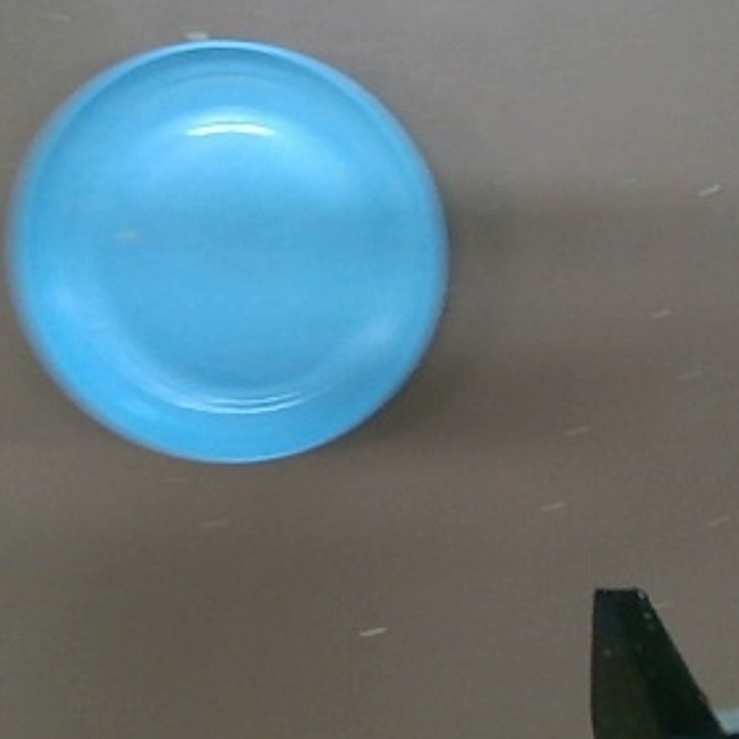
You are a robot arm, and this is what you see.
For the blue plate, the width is 20.2cm.
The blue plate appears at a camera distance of 49.5cm.
